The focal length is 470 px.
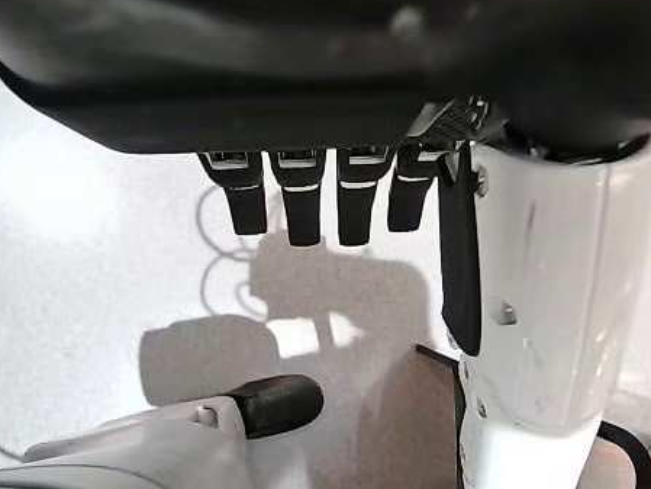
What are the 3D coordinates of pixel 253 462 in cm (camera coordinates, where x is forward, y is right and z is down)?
(54.7, -8.6, 26.0)

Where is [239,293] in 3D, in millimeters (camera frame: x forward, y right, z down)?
(591, -108, 63)

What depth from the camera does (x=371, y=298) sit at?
2.029ft

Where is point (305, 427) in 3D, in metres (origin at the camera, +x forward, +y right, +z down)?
(0.566, -0.025, 0.225)

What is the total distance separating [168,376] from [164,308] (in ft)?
0.27

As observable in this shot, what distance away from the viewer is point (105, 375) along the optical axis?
546 millimetres

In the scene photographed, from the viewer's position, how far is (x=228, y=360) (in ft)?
1.87

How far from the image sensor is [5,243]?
56.3cm

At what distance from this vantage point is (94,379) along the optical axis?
544 millimetres

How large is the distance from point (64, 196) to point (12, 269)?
0.10 metres

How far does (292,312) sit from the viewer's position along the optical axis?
0.60 m

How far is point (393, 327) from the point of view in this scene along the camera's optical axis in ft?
2.01

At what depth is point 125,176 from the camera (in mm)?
604

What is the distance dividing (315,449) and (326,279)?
21.1cm

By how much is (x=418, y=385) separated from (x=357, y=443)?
10.8 centimetres

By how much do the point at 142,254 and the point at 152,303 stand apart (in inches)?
2.48

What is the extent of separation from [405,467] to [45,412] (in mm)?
431

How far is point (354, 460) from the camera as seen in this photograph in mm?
566
